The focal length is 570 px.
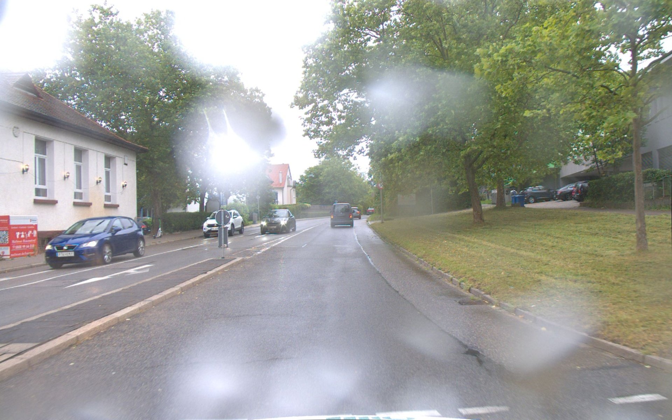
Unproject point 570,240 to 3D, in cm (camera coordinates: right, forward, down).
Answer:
(650, 1604, 92)

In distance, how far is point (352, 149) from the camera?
30394mm

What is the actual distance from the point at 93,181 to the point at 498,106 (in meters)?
19.1

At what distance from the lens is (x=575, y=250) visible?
14.2 metres

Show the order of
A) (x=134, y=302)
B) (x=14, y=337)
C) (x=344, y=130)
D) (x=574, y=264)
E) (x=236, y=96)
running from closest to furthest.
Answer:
1. (x=14, y=337)
2. (x=134, y=302)
3. (x=574, y=264)
4. (x=344, y=130)
5. (x=236, y=96)

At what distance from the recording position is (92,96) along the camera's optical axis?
107 ft

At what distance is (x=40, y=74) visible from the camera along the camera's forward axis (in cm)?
3271

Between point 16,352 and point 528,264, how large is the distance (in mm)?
10153

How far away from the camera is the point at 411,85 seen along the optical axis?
2336 centimetres

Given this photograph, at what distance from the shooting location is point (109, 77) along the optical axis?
31.3 m

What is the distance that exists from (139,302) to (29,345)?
9.17 feet

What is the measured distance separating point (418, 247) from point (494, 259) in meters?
5.12

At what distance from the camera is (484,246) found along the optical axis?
56.4 feet

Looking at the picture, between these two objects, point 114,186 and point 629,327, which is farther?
point 114,186

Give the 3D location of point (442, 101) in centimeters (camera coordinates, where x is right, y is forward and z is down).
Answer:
(384, 2153, -380)

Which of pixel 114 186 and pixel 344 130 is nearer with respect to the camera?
pixel 344 130

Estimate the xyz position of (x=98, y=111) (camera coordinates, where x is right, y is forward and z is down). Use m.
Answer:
(-14.39, 33.42, -5.34)

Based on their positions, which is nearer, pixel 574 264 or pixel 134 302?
pixel 134 302

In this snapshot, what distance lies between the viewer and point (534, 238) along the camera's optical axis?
684 inches

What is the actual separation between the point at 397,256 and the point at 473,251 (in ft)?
8.93

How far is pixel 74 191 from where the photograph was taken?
25.5 metres

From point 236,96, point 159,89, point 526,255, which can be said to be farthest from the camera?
point 236,96

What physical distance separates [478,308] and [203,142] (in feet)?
118
